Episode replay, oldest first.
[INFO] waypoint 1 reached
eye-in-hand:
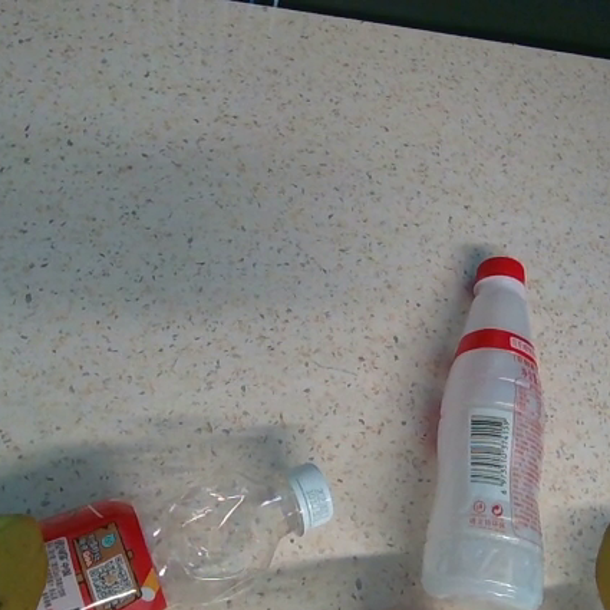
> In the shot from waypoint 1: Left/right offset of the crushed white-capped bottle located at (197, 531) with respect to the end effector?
Left by 2.4 inches
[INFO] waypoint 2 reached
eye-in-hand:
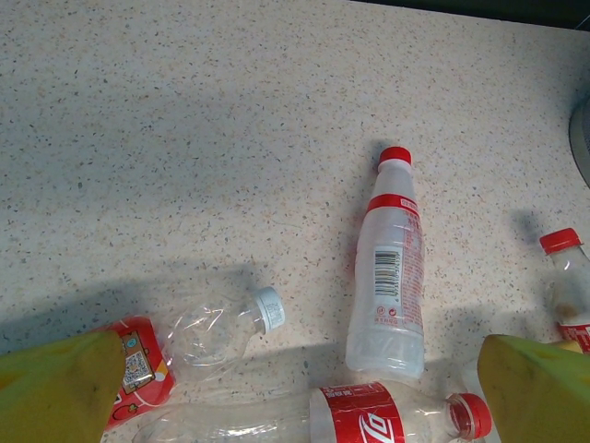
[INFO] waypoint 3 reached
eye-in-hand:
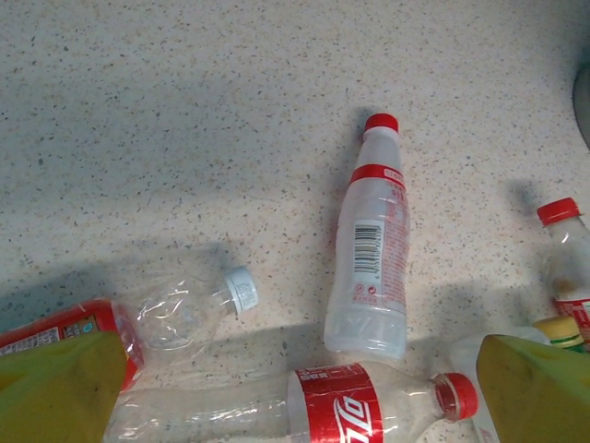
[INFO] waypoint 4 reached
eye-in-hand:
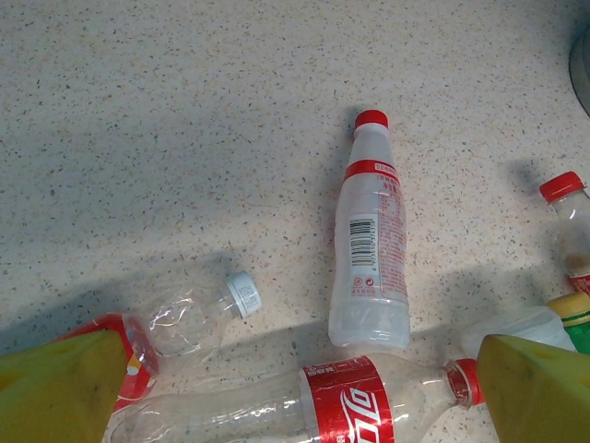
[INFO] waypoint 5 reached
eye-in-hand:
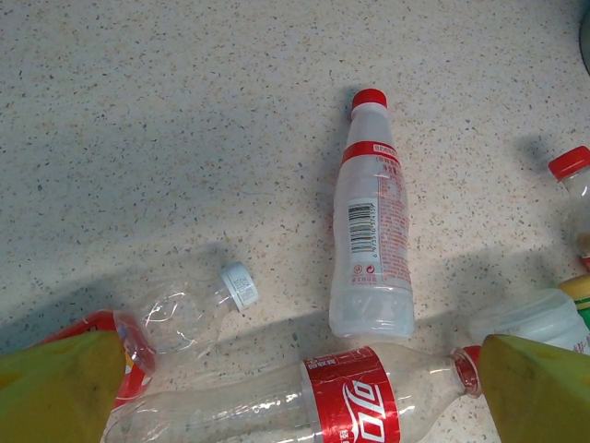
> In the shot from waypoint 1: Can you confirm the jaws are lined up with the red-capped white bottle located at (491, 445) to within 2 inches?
No
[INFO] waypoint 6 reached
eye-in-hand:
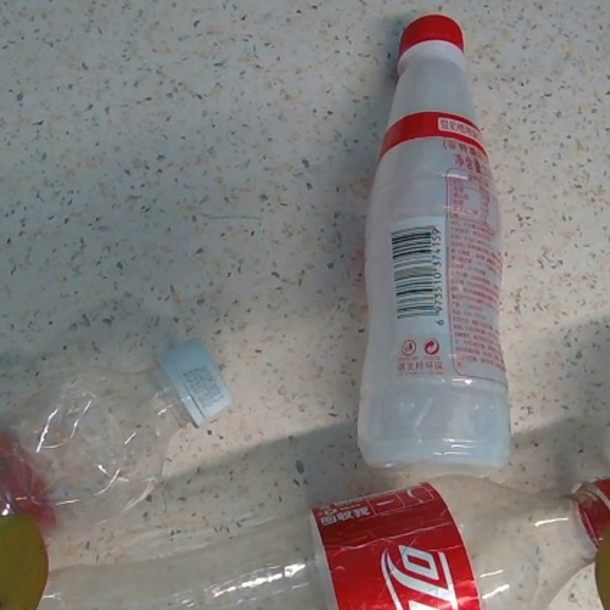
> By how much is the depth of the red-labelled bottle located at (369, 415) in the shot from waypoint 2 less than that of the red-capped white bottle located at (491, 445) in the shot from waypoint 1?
1.9 inches
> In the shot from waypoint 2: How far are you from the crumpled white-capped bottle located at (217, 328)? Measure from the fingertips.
7.9 inches
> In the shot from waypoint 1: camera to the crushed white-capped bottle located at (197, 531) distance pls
11.0 inches
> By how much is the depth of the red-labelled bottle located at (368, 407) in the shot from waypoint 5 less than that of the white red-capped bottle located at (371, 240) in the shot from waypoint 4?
2.1 inches
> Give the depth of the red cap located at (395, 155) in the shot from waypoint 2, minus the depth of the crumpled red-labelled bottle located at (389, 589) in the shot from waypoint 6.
6.4 inches
